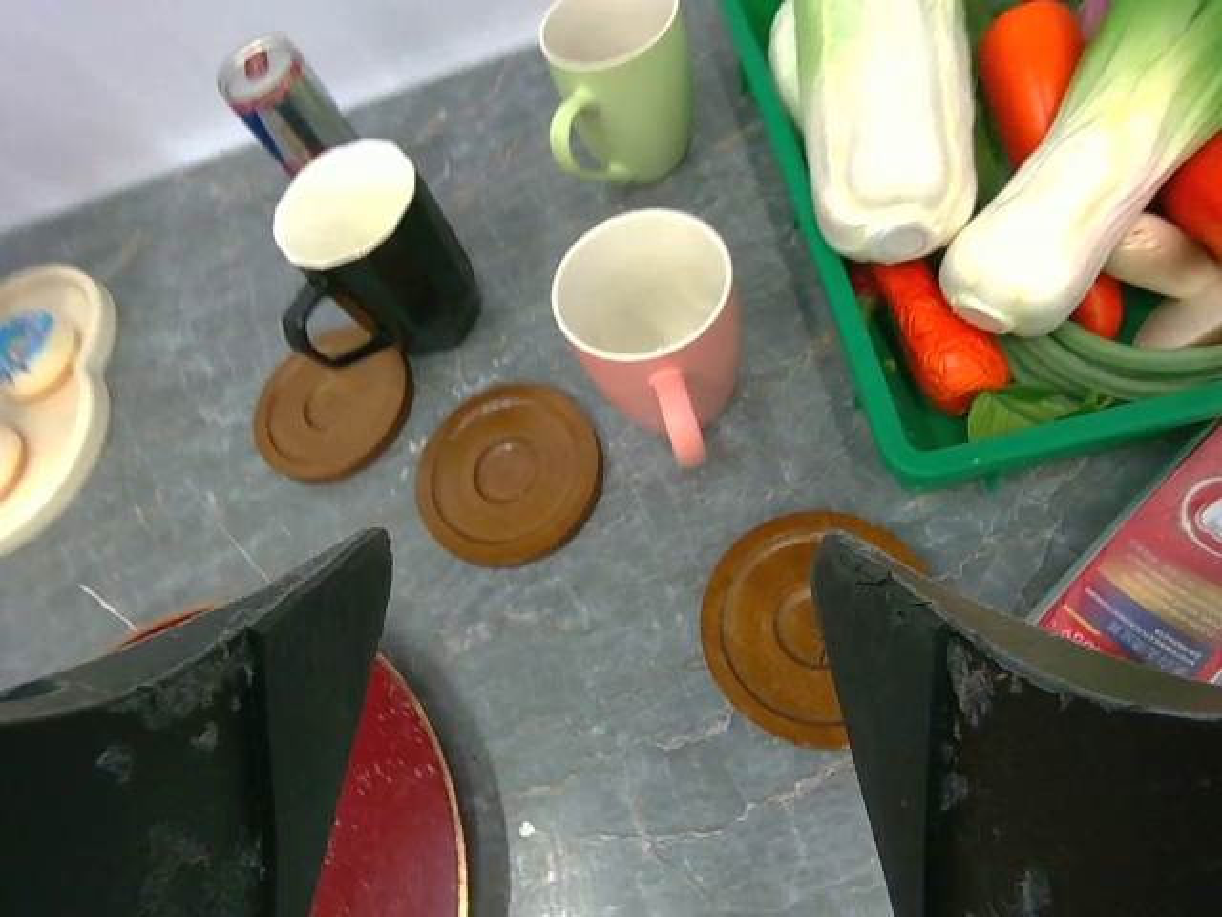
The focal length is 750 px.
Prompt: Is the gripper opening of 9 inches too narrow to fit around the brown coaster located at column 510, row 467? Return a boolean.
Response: false

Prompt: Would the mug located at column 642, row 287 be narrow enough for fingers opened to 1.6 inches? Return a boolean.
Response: false

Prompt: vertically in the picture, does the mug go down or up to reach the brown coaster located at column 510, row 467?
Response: down

